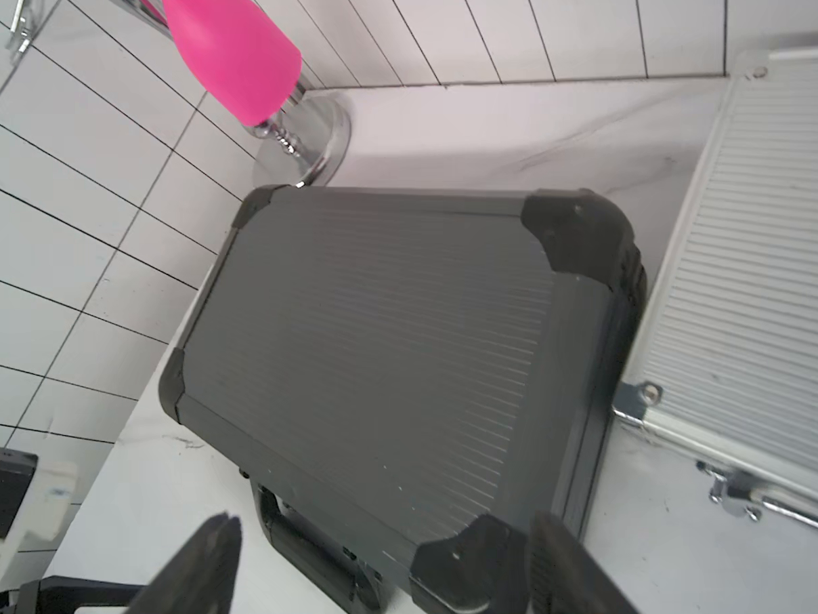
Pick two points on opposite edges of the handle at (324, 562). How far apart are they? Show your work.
Real size: about 12.2 cm
Opposite edges: (256, 502), (383, 613)
Size in pixels = sqrt((383 - 256)^2 + (613 - 502)^2) = 169 px
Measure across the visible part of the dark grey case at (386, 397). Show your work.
Real size: about 26.4 cm
Opposite edges: (333, 599), (441, 193)
Size in pixels = sqrt((441 - 333)^2 + (599 - 193)^2) = 420 px
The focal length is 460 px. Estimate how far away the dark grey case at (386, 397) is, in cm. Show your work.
Depth = focal length * real size / size in pixels = 460 * 26.4 / 420 = 28.9 cm
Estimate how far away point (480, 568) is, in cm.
20.5
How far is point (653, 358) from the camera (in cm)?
22.4
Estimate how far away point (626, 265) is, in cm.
24.5
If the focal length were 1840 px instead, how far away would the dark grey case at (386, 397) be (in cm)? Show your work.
Depth = focal length * real size / size in pixels = 1840 * 26.4 / 420 = 115.7 cm
